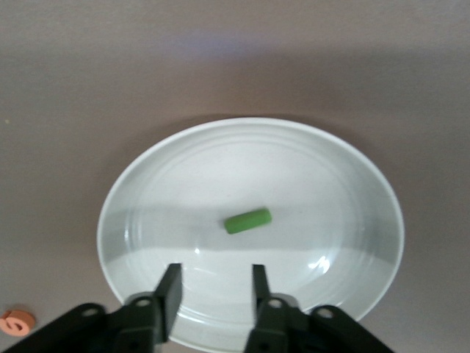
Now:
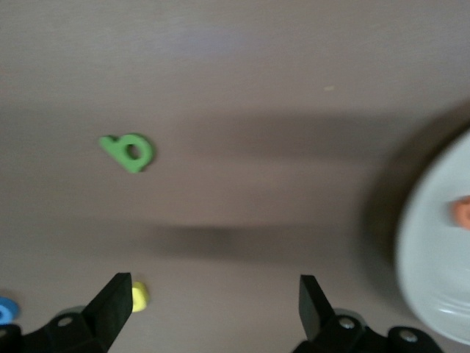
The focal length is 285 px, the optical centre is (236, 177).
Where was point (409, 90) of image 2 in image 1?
[90, 122]
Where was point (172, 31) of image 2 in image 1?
out of view
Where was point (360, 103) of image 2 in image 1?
[47, 135]
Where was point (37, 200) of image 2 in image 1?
out of view
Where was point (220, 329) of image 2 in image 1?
[15, 336]
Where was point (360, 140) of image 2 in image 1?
[62, 171]
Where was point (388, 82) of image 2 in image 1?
[65, 114]
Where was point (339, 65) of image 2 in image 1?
[7, 98]
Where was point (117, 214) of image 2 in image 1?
out of view
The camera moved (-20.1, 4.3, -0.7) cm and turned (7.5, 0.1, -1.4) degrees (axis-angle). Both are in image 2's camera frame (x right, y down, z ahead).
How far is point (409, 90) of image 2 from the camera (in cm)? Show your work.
Same point in image 1: (90, 122)
Lens distortion: small
Corrected for the turn = (90, 122) rotated by (-7.5, -0.1, 1.4) degrees = (93, 156)
Parallax in x = 93 - 409 = -316 px
Pixels from centre = 93 - 236 = -143 px
Depth = (focal length × move right - pixels from centre × move ahead) / parallax = (285 × (-20.1) - (-143) × (-0.7)) / (-316) = (-5728.5 - 100.1) / (-316) = -5828.6 / (-316) = 18.4 cm
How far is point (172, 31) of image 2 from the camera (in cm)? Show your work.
Same point in image 1: out of view, so can't triangulate
Depth ≈ 17.5 cm
